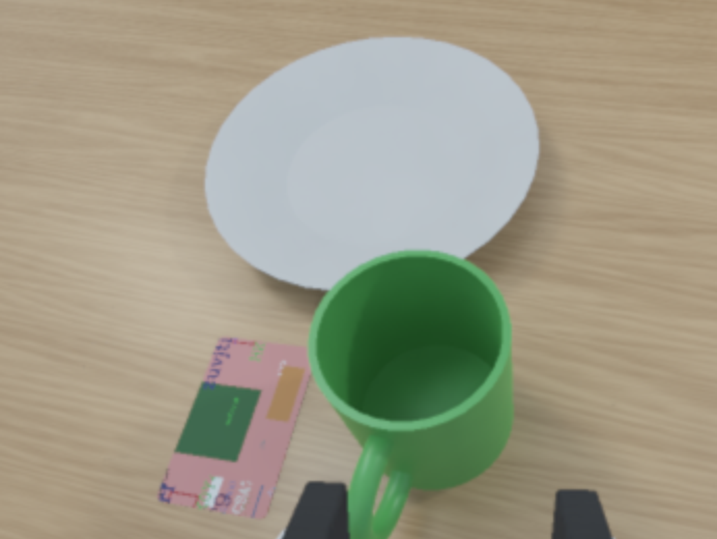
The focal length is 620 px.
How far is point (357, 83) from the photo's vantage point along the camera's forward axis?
0.406m

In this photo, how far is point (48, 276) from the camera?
383 millimetres

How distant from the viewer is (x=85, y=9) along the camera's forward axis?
0.531 meters

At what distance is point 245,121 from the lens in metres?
0.396

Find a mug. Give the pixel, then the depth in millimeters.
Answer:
(413, 367), 292 millimeters

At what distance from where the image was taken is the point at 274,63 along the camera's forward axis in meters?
0.451

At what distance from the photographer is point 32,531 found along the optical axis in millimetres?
295

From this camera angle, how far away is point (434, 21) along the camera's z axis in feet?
1.450

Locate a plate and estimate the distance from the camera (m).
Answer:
(369,158), 0.377 m

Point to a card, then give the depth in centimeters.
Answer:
[239,428], 29.9 centimeters

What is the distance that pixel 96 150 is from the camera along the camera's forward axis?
43.7cm
